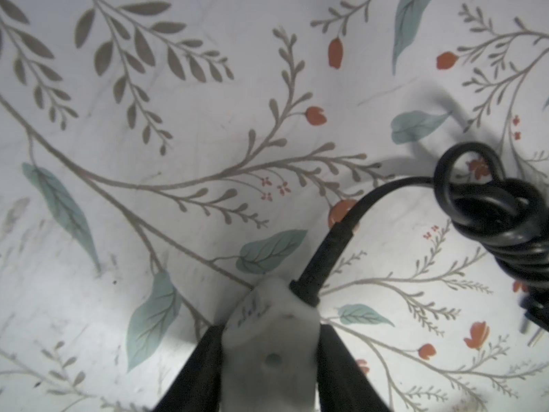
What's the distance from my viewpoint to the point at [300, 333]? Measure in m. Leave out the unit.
0.077

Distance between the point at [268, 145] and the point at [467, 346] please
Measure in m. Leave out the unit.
0.151

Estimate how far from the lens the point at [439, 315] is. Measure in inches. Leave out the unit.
4.9

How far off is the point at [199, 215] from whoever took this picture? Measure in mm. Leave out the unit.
89

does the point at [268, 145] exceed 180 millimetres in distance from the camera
no

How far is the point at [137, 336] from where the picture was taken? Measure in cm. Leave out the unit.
9.0

